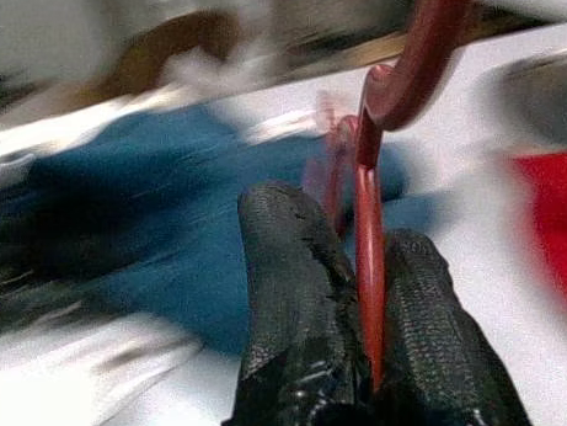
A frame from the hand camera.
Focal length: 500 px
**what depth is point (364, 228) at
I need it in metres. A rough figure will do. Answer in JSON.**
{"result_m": 0.08}

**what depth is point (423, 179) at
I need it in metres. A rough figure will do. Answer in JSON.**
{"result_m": 0.44}

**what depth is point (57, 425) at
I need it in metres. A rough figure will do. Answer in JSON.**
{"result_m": 0.29}

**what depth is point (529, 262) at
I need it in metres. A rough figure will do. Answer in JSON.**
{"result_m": 0.31}

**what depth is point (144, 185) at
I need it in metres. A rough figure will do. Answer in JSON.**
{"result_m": 0.35}

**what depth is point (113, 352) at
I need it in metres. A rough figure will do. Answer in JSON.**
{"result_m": 0.33}

